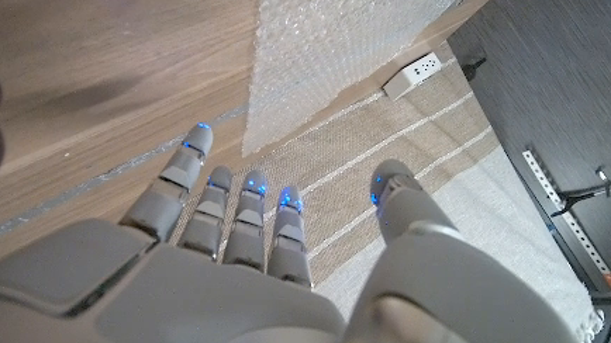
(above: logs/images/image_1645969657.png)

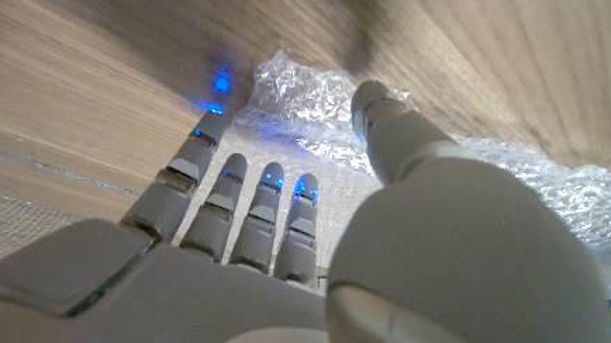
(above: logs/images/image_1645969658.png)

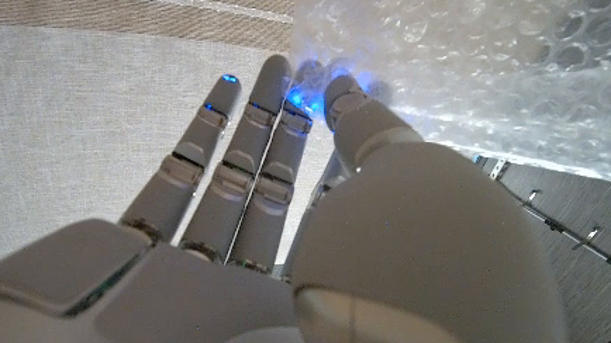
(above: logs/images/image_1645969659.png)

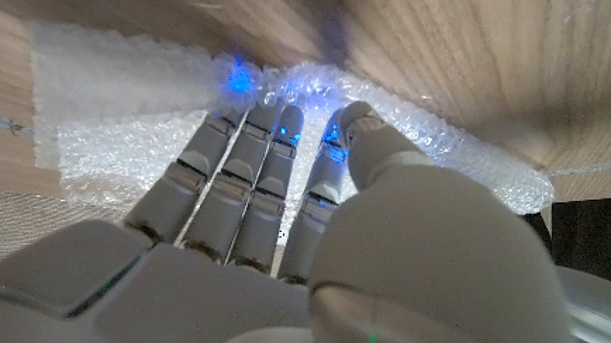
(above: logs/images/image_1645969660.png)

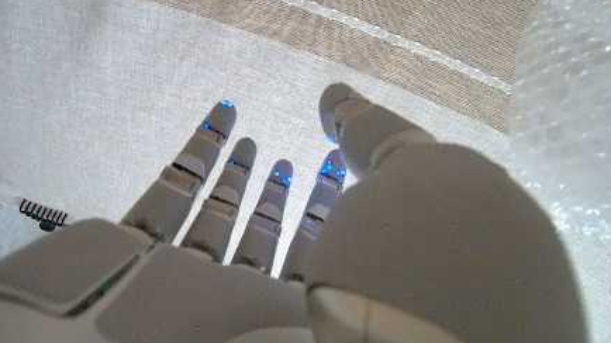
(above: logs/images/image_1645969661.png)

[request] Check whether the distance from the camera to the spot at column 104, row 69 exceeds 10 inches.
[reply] Yes.
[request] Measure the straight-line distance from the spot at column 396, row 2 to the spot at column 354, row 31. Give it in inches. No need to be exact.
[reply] 2 inches.
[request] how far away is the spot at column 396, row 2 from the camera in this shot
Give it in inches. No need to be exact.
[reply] 16 inches.
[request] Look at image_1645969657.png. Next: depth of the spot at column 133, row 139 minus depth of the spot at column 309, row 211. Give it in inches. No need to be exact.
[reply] -16 inches.
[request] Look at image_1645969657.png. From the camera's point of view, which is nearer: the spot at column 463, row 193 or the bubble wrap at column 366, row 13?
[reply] The bubble wrap at column 366, row 13.
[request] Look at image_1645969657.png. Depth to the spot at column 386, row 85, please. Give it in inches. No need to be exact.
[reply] 32 inches.
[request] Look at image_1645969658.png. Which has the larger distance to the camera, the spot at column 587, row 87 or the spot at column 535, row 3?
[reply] The spot at column 587, row 87.
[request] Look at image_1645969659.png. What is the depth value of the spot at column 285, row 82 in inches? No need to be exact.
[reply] 5 inches.
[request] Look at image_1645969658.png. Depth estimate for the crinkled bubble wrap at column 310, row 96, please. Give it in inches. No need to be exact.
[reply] 6 inches.
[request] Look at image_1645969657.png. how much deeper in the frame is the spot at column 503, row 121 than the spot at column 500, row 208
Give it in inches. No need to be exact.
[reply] 40 inches.
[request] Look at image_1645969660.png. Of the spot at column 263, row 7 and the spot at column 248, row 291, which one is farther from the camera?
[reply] The spot at column 263, row 7.
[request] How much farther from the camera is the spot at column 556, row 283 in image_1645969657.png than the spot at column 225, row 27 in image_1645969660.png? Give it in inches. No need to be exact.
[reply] 31 inches.
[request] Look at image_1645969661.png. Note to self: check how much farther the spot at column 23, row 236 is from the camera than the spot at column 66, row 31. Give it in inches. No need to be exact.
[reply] 18 inches.
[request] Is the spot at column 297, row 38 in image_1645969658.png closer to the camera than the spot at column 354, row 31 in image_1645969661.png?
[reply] Yes.
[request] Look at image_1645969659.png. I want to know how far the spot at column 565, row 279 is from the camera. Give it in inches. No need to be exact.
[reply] 64 inches.
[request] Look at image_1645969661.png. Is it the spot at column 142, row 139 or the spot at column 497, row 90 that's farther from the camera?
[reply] The spot at column 142, row 139.
